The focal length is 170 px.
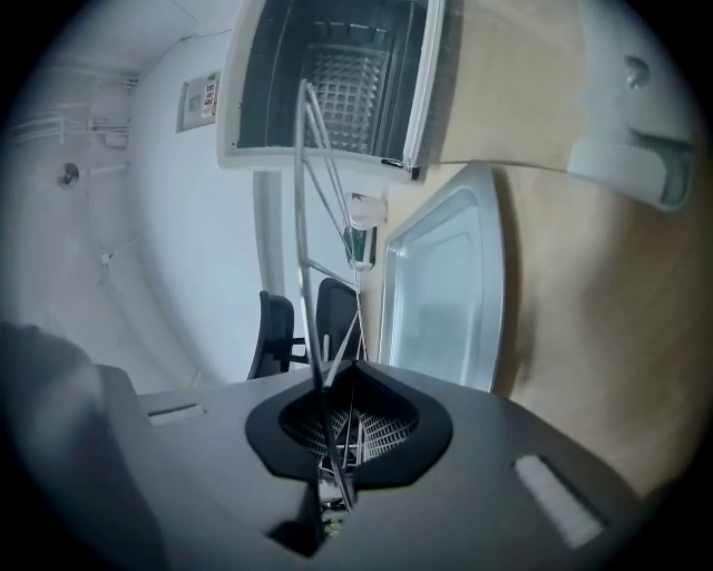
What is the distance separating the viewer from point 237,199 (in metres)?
0.981

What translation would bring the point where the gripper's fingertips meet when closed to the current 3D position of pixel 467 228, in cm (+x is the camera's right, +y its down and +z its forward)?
(9.8, -9.6, 1.5)

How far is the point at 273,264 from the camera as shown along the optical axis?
140.7 centimetres

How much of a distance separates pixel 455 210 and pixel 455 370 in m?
0.139

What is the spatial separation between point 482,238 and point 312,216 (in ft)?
4.179

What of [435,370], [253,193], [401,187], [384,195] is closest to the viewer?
[435,370]

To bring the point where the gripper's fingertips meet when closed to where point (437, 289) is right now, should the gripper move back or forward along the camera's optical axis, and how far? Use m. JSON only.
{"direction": "forward", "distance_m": 0.056}

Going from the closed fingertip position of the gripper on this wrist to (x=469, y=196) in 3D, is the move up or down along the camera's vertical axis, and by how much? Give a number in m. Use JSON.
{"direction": "up", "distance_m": 0.116}

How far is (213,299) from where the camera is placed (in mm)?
1406

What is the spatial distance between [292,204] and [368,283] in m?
1.027

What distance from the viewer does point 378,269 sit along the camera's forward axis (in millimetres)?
398

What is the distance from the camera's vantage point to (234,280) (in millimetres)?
1319

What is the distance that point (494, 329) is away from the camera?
3.01 inches

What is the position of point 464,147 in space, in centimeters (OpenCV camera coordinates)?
(9.8, -12.2, 11.6)

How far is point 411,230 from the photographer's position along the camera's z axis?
0.204m

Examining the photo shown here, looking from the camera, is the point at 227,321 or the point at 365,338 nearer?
the point at 365,338

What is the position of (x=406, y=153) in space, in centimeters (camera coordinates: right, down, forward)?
(5.8, -15.3, 17.1)

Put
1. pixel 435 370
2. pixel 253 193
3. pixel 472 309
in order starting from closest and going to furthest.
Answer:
1. pixel 472 309
2. pixel 435 370
3. pixel 253 193

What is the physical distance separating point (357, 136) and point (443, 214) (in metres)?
0.148

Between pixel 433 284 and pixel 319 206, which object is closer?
pixel 433 284

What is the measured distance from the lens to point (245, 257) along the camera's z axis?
1217mm

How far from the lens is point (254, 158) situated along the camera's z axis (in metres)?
0.155

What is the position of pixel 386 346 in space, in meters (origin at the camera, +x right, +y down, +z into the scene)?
(0.046, 0.107, 0.261)

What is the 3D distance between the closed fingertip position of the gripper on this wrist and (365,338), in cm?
38.0

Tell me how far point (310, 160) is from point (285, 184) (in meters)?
1.169

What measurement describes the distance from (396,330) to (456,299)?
5.43 inches
